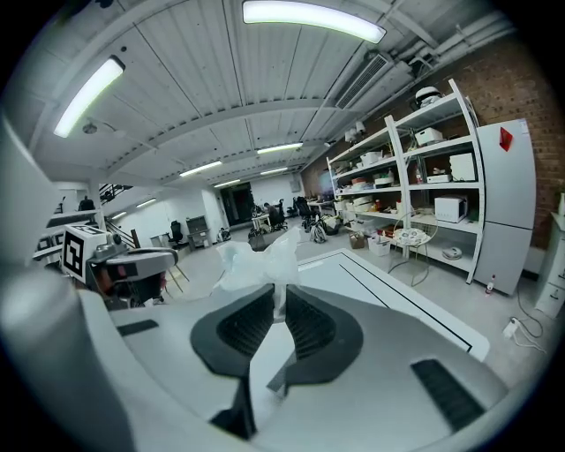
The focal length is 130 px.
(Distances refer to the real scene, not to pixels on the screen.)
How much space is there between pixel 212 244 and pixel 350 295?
18.810 ft

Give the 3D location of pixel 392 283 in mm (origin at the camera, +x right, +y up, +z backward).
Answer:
(398, -222, -380)

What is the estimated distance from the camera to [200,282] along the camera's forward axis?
2.33m

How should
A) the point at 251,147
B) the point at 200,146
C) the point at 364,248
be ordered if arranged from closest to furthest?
the point at 364,248
the point at 200,146
the point at 251,147

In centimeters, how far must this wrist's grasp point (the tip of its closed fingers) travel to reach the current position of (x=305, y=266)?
63.6

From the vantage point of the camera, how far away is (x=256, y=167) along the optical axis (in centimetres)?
490.3

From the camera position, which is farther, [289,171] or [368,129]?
[289,171]

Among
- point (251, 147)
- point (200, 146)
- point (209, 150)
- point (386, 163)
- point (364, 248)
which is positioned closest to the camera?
point (386, 163)

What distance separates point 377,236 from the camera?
6.862 feet

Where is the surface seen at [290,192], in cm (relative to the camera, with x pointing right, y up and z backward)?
(34.4, 123.5, -533.2)

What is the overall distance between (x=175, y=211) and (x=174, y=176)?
5.393ft

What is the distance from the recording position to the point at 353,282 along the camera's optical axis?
464 millimetres

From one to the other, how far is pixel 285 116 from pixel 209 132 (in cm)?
161.5

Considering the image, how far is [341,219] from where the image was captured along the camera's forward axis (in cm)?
337.2

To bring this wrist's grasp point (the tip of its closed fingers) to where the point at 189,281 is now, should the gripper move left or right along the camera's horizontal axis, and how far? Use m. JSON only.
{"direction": "left", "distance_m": 1.992}

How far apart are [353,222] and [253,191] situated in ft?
12.48

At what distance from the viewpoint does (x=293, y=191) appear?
5334mm

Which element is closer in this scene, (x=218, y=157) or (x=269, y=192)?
(x=218, y=157)

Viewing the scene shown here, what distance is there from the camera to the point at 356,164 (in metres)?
2.56

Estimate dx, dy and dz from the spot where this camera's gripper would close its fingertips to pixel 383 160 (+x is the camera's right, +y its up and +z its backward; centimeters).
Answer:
(152.3, 98.7, -151.6)

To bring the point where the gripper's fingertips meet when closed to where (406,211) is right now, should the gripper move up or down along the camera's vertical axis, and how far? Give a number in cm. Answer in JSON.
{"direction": "up", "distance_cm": 20.2}

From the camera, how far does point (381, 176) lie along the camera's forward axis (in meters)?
1.93

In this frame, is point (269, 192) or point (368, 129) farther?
point (269, 192)

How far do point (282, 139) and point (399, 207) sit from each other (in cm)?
332.1

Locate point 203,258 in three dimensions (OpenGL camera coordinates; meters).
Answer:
(-2.474, -1.123, -3.783)

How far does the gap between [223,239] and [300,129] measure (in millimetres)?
4942

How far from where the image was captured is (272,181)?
5.21 meters
